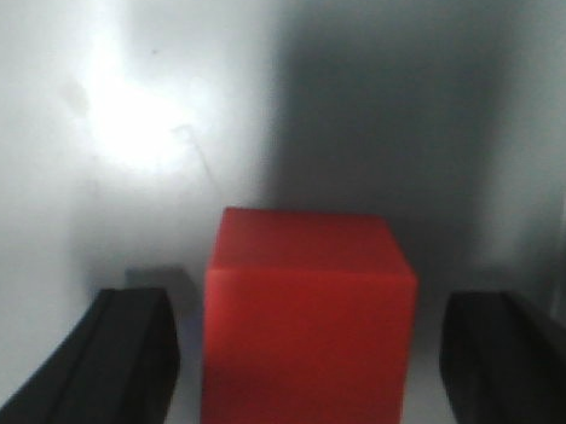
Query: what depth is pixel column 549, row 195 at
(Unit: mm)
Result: 126 millimeters
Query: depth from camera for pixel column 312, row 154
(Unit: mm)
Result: 124 millimeters
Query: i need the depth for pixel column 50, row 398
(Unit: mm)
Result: 88 millimeters
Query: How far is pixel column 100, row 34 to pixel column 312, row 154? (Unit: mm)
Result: 48 millimeters
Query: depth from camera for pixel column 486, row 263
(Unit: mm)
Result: 131 millimeters
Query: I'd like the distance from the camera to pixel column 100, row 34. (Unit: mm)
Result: 117 millimeters
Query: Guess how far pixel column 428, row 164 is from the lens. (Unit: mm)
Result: 124 millimeters
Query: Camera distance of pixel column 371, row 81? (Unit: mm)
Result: 120 millimeters
